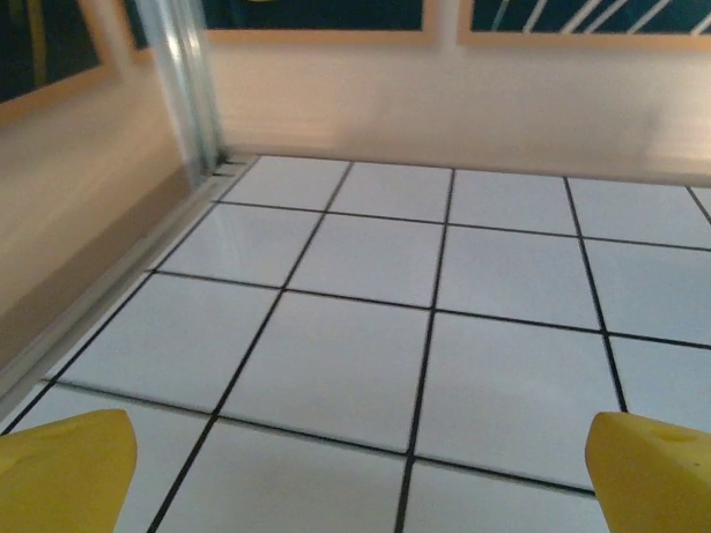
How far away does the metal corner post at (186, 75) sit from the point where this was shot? ~45.5 centimeters.
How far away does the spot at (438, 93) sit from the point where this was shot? ~43.2 centimeters.
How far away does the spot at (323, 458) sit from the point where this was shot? ~20.9 centimeters.
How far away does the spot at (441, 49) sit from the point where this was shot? ~41.1 centimeters.
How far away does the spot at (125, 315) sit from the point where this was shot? ~29.0 centimeters.
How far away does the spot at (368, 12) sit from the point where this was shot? ~40.8 centimeters.
